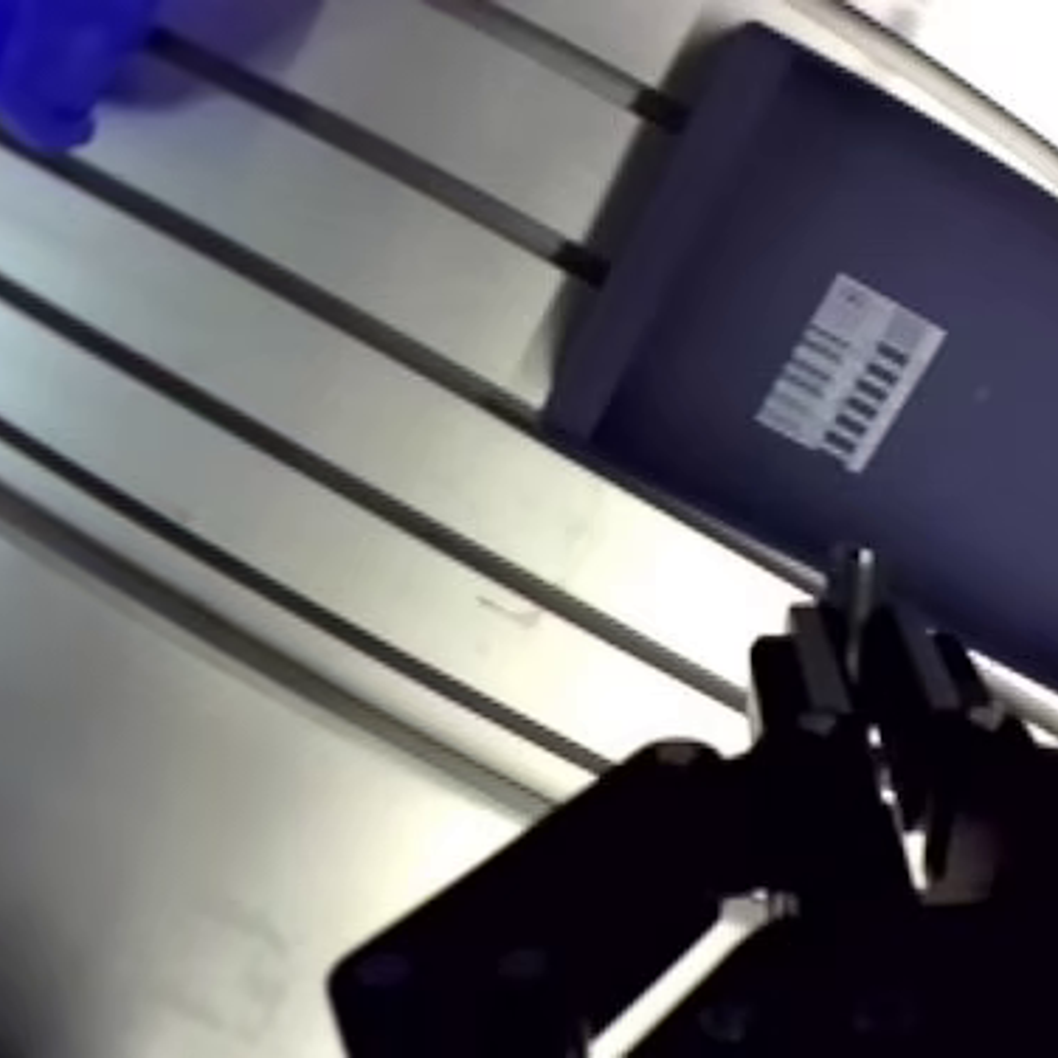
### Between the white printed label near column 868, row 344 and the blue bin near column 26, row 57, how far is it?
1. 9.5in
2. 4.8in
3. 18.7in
1. 9.5in

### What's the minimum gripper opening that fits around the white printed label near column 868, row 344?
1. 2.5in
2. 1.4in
2. 1.4in

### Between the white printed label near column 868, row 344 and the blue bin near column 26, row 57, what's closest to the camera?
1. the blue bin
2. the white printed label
1. the blue bin

